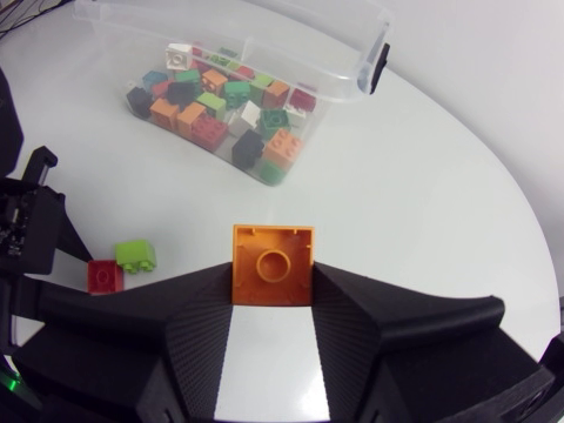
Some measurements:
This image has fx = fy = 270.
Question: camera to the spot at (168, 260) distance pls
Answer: 24.1 centimeters

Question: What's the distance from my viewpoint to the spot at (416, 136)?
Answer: 38.6 centimeters

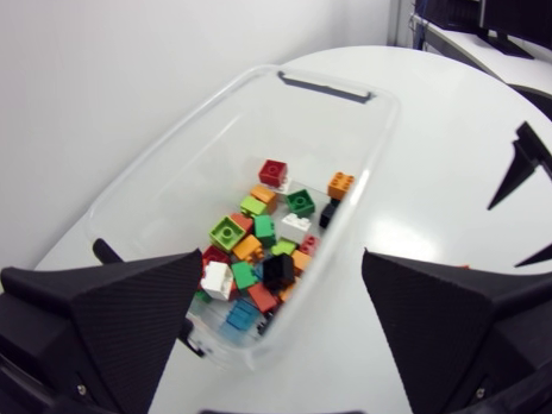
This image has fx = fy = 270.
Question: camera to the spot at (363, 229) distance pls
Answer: 35.7 centimeters

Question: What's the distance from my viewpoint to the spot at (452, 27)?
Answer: 85.0 centimeters

